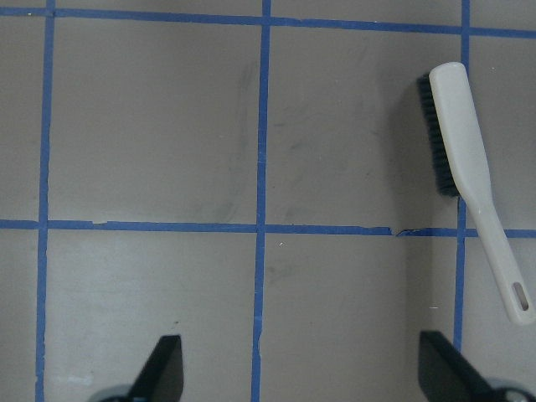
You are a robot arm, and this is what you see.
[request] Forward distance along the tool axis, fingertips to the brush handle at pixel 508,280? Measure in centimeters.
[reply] 21.4 cm forward.
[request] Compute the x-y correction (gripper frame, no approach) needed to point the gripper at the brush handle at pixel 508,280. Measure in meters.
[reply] Shift 0.218 m to the right and 0.040 m down.
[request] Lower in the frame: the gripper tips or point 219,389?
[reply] Point 219,389 is lower in the frame.
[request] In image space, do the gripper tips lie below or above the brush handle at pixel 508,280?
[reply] In the picture, the gripper tips are below the brush handle at pixel 508,280.
